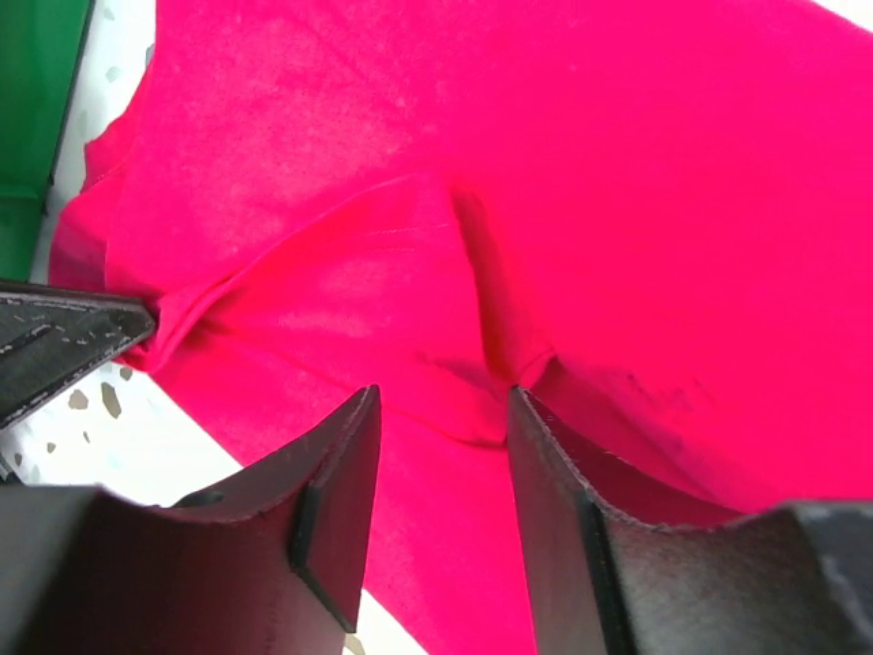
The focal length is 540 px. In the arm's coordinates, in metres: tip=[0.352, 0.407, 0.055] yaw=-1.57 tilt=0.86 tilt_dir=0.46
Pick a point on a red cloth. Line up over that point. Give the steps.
Red cloth: pixel (598, 204)
Spot straight below the gripper: (486, 379)
Gap right in the image ≈ 0.034 m
Gap up in the image ≈ 0.055 m
Image right, in the arm's axes = (cos(yaw), sin(yaw)) = (cos(-1.57), sin(-1.57)) = (0.001, -1.000)
Image up, in the arm's axes = (-sin(yaw), cos(yaw)) = (1.000, 0.001)
Move = gap right * image right + gap up * image up = 0.034 * (0.001, -1.000) + 0.055 * (1.000, 0.001) = (0.055, -0.034) m
Target = tip + move = (0.352, 0.407) + (0.055, -0.034) = (0.407, 0.373) m
Length of the move = sqrt(0.055^2 + (-0.034)^2) = 0.065 m
Lined up before the move (within 0.02 m)? 0.065 >= 0.02, so no
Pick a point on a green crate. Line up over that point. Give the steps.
Green crate: pixel (41, 30)
Spot straight below the gripper: (486, 379)
Gap right in the image ≈ -0.202 m
Gap up in the image ≈ 0.139 m
Image right, in the arm's axes = (cos(yaw), sin(yaw)) = (cos(-1.57), sin(-1.57)) = (0.001, -1.000)
Image up, in the arm's axes = (-sin(yaw), cos(yaw)) = (1.000, 0.001)
Move = gap right * image right + gap up * image up = -0.202 * (0.001, -1.000) + 0.139 * (1.000, 0.001) = (0.139, 0.202) m
Target = tip + move = (0.352, 0.407) + (0.139, 0.202) = (0.491, 0.609) m
Length of the move = sqrt(0.139^2 + 0.202^2) = 0.245 m
Lined up before the move (within 0.02 m)? 0.245 >= 0.02, so no
